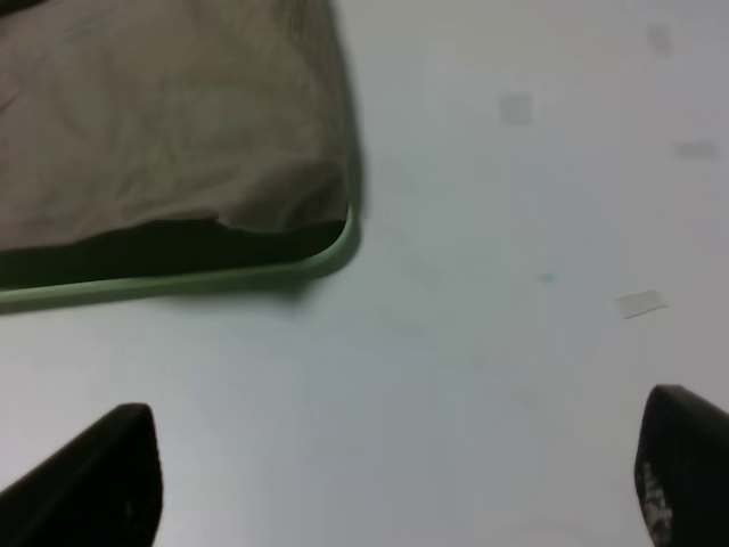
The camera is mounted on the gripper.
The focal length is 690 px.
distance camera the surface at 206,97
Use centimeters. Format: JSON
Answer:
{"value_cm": 37.9}
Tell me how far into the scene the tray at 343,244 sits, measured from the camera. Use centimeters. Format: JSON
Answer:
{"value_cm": 40.4}
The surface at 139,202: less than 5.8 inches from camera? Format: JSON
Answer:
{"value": false}
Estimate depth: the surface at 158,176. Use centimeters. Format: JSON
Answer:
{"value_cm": 34.9}
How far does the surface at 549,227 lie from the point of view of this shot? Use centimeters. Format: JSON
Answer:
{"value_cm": 42.2}
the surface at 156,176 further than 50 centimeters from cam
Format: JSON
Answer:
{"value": false}
